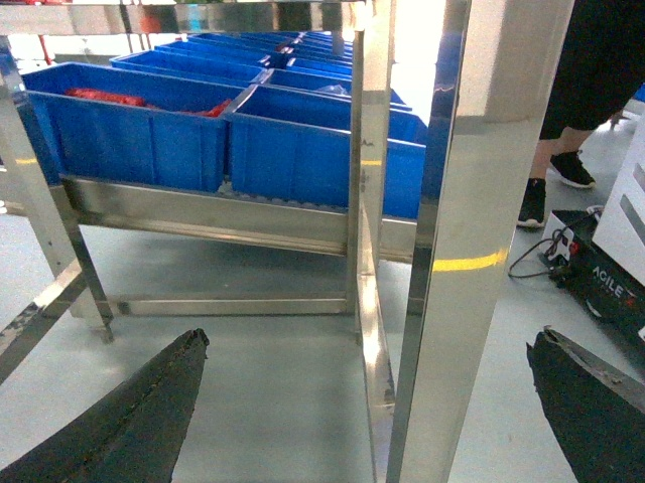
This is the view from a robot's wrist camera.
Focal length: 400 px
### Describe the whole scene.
A shiny metal frame with upright posts stands on a pale grey floor, and a row of blue bins rests behind it, some with red items inside. On the right, a person in dark clothing and black sneakers is partly visible near some black and white equipment. Two dark gripper fingers reach in from the lower left and right edges.

### In the actual world, the spot at <123, 433> is how far from the steel post located at <454, 303>? Report lengths in centimeters. Answer in a sentence.
The spot at <123, 433> and the steel post located at <454, 303> are 18 cm apart.

### Give me the range from the camera to the spot at <123, 433>. Report lengths in centimeters. Answer in a sentence.
The camera sees the spot at <123, 433> at a depth of 7 cm.

### Which is nearest the camera out of the steel post located at <454, 303> and the spot at <182, 231>? Answer in a sentence.
Of the steel post located at <454, 303> and the spot at <182, 231>, the lower depth value goes to the steel post located at <454, 303>.

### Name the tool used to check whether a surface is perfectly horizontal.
A spirit level

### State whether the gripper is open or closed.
Open

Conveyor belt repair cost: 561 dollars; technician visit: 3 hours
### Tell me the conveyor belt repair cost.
561 dollars

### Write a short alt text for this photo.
Blue plastic bins sit in a row on a metal frame, with a person's legs and sneakers visible nearby.

### What depth would a depth sensor at the camera report for the spot at <137, 68>? Report lengths in centimeters. Answer in a sentence.
The z-distance from the camera to the spot at <137, 68> is 126 cm.

